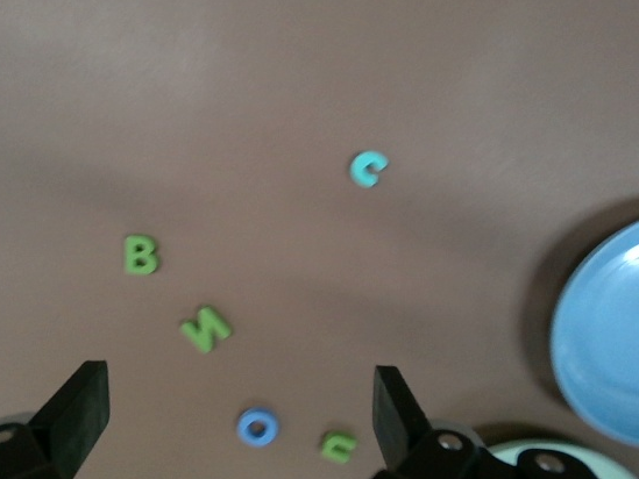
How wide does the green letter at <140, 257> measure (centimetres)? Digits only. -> 2.5
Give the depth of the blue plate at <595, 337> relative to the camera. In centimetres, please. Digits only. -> 36.2
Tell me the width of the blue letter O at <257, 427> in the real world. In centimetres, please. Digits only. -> 3.5
